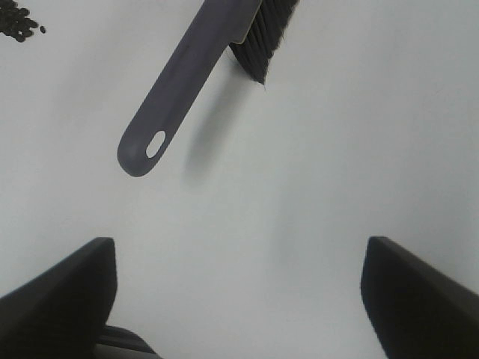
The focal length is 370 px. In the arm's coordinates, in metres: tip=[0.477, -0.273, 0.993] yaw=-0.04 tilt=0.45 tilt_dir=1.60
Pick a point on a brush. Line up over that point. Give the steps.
Brush: pixel (250, 26)
Where the gripper would land: (241, 218)
Gap right in the picture ~ 0.007 m
Gap up in the picture ~ 0.171 m
Picture right, in the arm's axes = (cos(yaw), sin(yaw)) = (cos(-0.04), sin(-0.04)) = (0.999, -0.040)
Picture up, in the arm's axes = (-sin(yaw), cos(yaw)) = (0.040, 0.999)
Move = gap right * picture right + gap up * picture up = 0.007 * (0.999, -0.040) + 0.171 * (0.040, 0.999) = (0.014, 0.171) m
Target = tip + move = (0.477, -0.273) + (0.014, 0.171) = (0.491, -0.102) m
Distance to move = sqrt(0.014**2 + 0.171**2) = 0.172 m
Lined up to begin with (within 0.02 m)? 0.172 >= 0.02, so no
